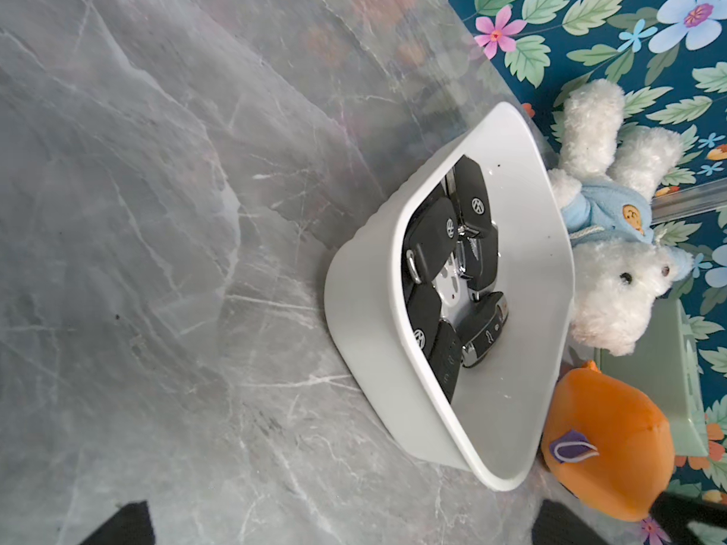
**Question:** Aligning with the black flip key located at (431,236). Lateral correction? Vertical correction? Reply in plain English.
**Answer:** Translate 5.1 centimeters to the right and 0.5 centimeters up.

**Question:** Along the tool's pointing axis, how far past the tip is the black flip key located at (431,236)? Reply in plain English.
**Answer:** The black flip key located at (431,236) is 18.2 centimeters ahead.

